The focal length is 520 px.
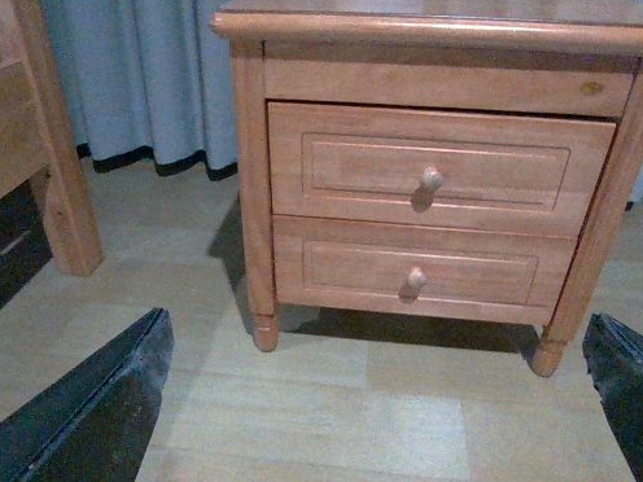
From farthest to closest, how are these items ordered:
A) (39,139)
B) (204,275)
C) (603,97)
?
(204,275) → (39,139) → (603,97)

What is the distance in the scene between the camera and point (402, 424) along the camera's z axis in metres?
0.666

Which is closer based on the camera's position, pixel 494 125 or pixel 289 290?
pixel 494 125

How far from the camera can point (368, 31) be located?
46.7 centimetres

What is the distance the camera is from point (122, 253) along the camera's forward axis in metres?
0.976

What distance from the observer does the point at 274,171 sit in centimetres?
58.4

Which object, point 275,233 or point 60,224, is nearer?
point 275,233

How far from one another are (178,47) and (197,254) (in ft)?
1.424

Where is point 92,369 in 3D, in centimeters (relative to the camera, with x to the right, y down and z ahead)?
(-3.5, 2.0, 8.1)

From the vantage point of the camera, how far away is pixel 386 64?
495 mm

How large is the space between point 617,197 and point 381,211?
9.85 inches

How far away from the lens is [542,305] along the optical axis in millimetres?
639

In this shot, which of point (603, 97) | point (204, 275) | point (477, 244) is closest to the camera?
point (603, 97)

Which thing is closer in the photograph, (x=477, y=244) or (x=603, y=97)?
(x=603, y=97)

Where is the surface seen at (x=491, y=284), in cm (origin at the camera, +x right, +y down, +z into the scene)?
(20.9, 5.3, 63.1)

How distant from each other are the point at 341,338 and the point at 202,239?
0.377m

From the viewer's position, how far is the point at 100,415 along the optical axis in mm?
77

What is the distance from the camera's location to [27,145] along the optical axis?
726 mm

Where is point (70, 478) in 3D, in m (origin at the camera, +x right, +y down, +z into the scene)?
(-0.034, 0.032, 0.071)

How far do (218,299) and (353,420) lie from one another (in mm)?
316

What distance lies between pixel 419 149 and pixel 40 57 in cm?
54.4

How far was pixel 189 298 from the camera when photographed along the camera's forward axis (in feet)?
2.845

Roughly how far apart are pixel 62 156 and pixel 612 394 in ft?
2.780
